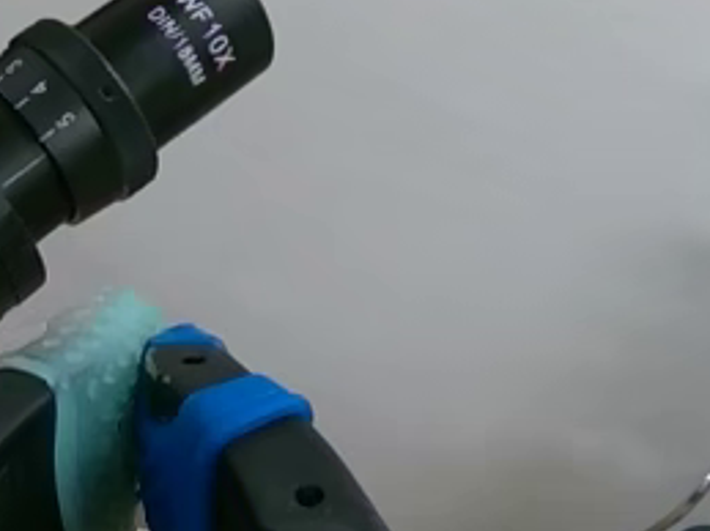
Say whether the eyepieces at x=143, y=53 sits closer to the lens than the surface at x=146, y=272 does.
yes
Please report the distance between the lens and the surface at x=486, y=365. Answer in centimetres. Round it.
132
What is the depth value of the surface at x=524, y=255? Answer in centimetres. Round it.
123
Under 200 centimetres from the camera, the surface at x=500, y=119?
yes
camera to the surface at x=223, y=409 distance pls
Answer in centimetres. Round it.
10
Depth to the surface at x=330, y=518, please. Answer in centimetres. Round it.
9
